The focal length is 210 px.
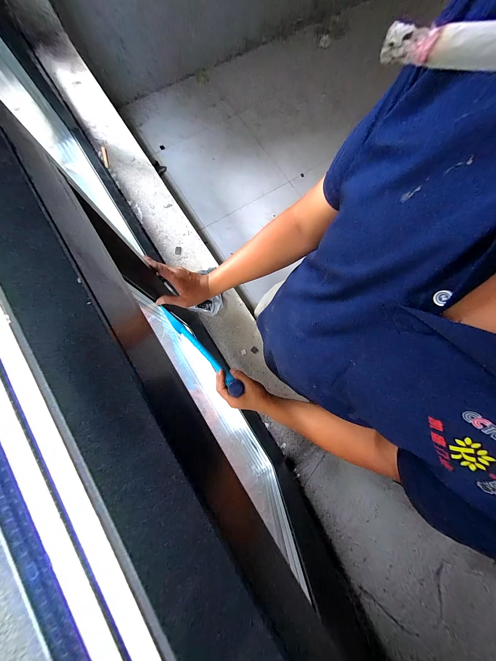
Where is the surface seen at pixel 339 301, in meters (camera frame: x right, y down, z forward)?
(0.106, -0.033, 0.241)

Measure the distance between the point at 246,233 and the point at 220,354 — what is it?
1.16 m

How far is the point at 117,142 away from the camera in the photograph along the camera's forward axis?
989 mm

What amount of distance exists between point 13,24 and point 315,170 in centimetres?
175.2

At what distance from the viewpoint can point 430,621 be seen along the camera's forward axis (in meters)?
0.26

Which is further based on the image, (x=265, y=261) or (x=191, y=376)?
(x=191, y=376)

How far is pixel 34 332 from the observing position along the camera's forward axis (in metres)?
0.09

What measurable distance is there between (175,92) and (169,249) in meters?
2.08

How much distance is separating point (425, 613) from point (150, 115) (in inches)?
109.94

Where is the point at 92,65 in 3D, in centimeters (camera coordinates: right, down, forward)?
(-119.1, -203.2, 160.5)

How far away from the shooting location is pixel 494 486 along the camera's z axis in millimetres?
163

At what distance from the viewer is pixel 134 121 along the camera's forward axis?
5.580ft

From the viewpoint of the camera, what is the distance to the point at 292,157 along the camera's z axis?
1677mm

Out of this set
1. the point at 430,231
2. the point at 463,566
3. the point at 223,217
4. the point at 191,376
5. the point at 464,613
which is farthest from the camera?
the point at 223,217

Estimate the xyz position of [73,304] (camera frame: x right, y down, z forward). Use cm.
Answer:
(-8.9, -1.3, 10.7)

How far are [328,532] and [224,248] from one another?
157.6 cm

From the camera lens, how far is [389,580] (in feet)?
1.04

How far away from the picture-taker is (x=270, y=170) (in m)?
1.71

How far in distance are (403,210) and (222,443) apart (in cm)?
81.0

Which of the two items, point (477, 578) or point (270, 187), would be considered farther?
point (270, 187)

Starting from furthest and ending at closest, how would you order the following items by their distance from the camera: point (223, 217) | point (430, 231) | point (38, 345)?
point (223, 217)
point (430, 231)
point (38, 345)

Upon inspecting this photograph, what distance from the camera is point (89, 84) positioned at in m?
1.06
